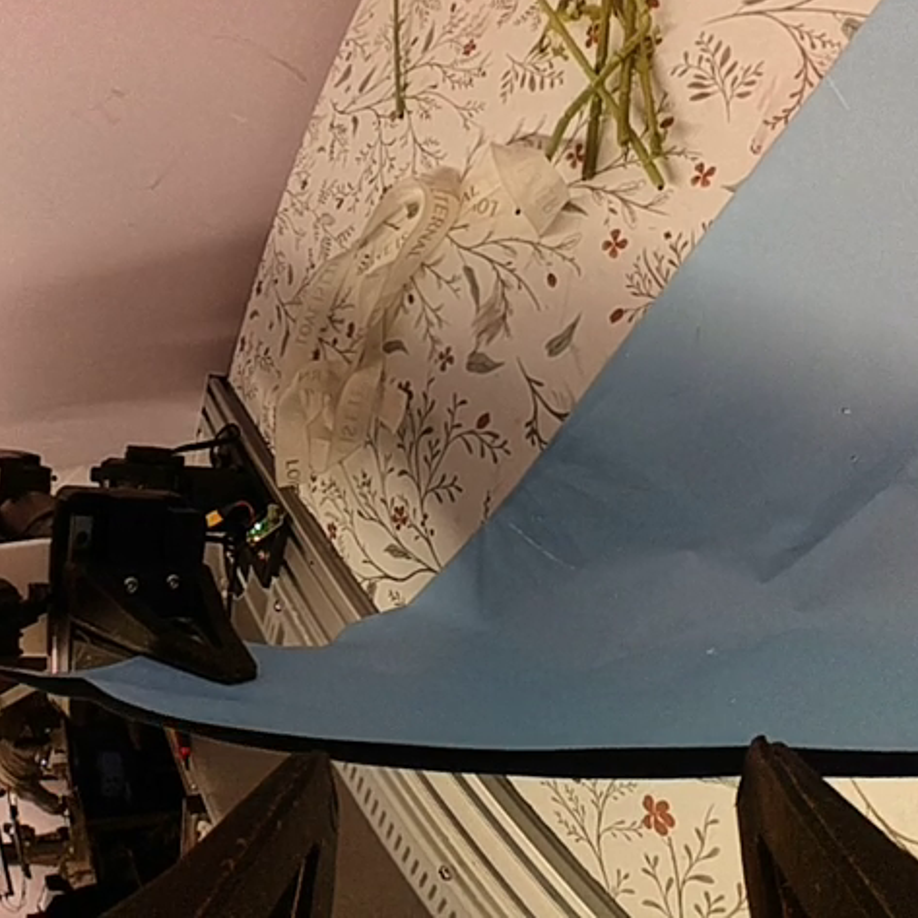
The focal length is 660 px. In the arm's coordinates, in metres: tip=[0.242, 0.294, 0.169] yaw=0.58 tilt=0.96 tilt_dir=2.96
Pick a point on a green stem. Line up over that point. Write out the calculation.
Green stem: pixel (552, 16)
Spot straight below the gripper: (856, 649)
Offset right in the image: about -0.125 m
Offset up in the image: about 0.350 m
Image right, in the arm's axes = (cos(yaw), sin(yaw)) = (cos(0.58), sin(0.58)) = (0.836, 0.548)
Image up, in the arm's axes = (-sin(yaw), cos(yaw)) = (-0.548, 0.836)
Move = offset right * image right + offset up * image up = -0.125 * (0.836, 0.548) + 0.350 * (-0.548, 0.836) = (-0.296, 0.224) m
New position = tip + move = (0.242, 0.294) + (-0.296, 0.224) = (-0.054, 0.518) m
Length of the move = sqrt((-0.296)^2 + 0.224^2) = 0.371 m
Lined up already (within 0.02 m)? 0.371 >= 0.02, so no
